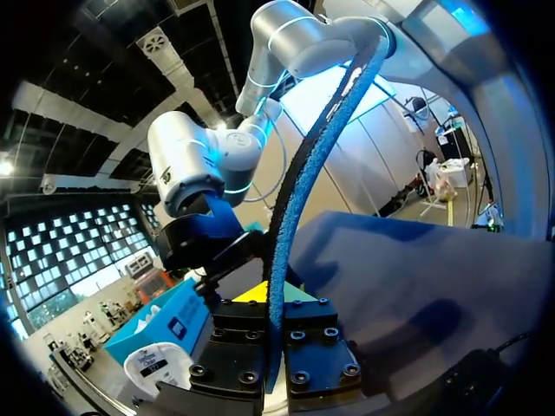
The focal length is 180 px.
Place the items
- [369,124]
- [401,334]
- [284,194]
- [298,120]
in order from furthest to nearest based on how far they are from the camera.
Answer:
[369,124], [298,120], [401,334], [284,194]

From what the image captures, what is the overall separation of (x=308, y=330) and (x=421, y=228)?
1.199ft

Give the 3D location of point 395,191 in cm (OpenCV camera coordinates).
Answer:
(164.3, -28.9, 212.3)

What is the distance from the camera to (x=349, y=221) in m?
0.608

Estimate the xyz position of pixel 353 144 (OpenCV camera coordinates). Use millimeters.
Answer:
(966, -849, 2041)

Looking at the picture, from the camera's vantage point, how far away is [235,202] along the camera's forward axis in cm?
38.9

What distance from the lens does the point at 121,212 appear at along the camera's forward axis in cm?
544.8

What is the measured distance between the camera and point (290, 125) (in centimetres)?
197.3

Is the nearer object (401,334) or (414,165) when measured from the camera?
(401,334)

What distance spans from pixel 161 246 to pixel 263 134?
447 mm

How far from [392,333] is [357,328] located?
0.056 meters

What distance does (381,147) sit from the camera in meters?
2.032

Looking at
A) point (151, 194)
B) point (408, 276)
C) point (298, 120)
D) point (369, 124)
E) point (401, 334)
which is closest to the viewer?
point (401, 334)

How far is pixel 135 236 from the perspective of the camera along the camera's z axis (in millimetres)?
5656

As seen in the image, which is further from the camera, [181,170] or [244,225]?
[244,225]

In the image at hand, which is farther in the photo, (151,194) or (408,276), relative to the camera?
(151,194)

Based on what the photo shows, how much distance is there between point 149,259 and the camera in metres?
2.957

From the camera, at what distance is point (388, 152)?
203.5 cm

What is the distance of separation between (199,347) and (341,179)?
214.5cm

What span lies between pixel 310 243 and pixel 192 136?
534 mm

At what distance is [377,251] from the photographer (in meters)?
0.343

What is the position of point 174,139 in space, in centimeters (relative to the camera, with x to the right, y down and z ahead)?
(-15.0, -10.8, 22.6)

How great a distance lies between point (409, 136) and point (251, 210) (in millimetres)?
2496
